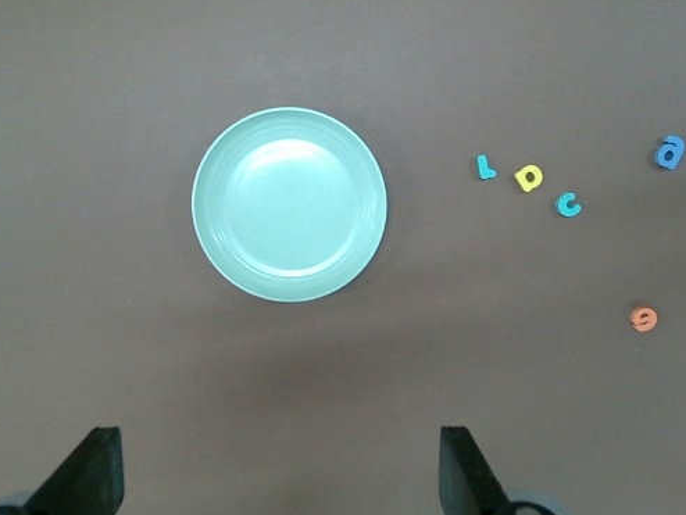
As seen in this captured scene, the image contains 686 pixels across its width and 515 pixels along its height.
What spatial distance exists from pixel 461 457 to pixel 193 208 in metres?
0.451

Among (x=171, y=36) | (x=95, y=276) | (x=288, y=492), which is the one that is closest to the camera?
(x=171, y=36)

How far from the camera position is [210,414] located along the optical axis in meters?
0.600

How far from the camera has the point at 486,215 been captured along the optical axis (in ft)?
1.900

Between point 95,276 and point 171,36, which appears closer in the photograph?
point 171,36

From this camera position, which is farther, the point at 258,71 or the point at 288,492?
the point at 288,492

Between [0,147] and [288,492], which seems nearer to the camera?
[0,147]

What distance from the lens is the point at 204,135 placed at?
54.9 centimetres

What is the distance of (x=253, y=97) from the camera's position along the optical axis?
0.545m

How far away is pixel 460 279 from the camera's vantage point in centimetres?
58.9

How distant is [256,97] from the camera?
545 millimetres

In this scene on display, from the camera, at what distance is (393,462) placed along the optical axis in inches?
24.43

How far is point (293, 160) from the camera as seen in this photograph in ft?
1.808

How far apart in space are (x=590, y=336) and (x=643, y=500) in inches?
8.24

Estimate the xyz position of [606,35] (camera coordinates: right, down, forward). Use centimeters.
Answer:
(27.0, -22.9, 55.4)

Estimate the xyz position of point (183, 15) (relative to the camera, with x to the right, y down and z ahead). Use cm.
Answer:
(-16.2, -24.5, 52.8)

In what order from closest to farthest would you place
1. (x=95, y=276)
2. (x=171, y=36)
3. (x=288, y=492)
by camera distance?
(x=171, y=36) → (x=95, y=276) → (x=288, y=492)

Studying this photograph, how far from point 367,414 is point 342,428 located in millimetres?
32

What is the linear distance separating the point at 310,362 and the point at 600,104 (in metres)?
0.412

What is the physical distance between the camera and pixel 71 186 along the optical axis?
1.805 feet

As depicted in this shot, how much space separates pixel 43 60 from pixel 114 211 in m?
0.170

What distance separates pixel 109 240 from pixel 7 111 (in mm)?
169

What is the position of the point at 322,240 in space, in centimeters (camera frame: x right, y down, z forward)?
(-2.2, -1.8, 56.6)
